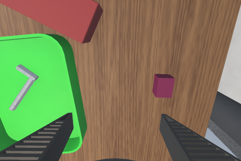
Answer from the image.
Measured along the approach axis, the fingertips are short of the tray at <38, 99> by 81 mm.
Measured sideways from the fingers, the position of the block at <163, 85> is 68 mm right.
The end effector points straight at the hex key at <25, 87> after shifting 141 mm left and 1 mm up.
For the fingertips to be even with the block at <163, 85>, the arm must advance 65 mm.
